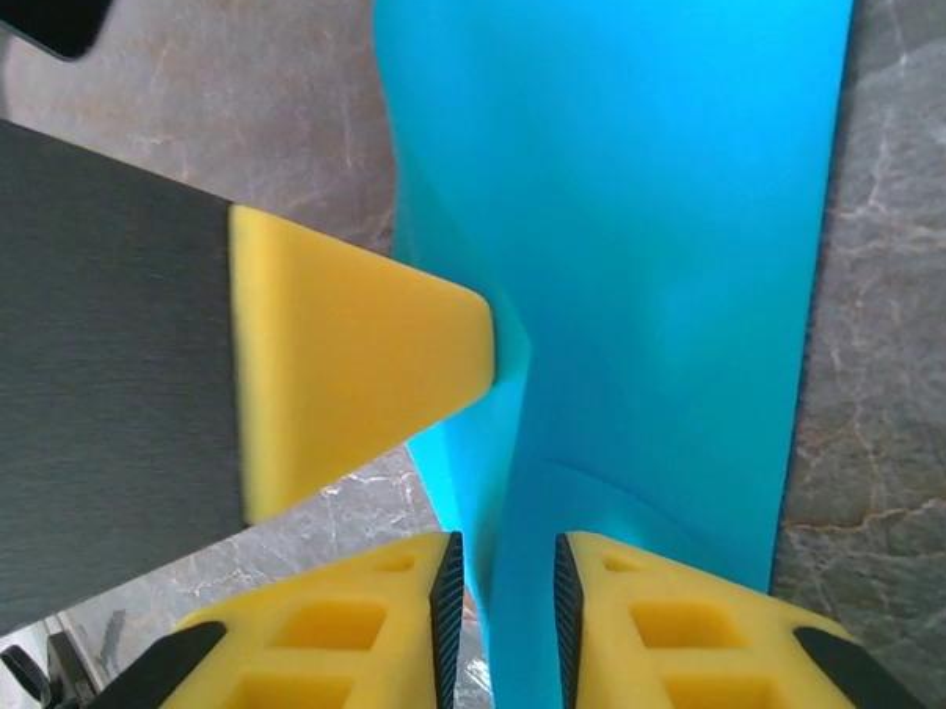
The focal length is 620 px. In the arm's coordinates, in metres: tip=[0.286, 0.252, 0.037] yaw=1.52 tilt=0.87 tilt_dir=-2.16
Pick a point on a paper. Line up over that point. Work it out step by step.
Paper: at (659, 239)
Where the gripper would land: (586, 526)
Offset right in the image: about 0.014 m
Offset up in the image: about 0.048 m
Image right, in the arm's axes = (cos(yaw), sin(yaw)) = (cos(1.52), sin(1.52)) = (0.051, 0.999)
Image up, in the arm's axes = (-sin(yaw), cos(yaw)) = (-0.999, 0.051)
Move = offset right * image right + offset up * image up = 0.014 * (0.051, 0.999) + 0.048 * (-0.999, 0.051) = (-0.047, 0.016) m
New position = tip + move = (0.286, 0.252) + (-0.047, 0.016) = (0.239, 0.268) m
Distance to move = sqrt((-0.047)^2 + 0.016^2) = 0.050 m
Lined up before the move (within 0.02 m)? 0.050 >= 0.02, so no
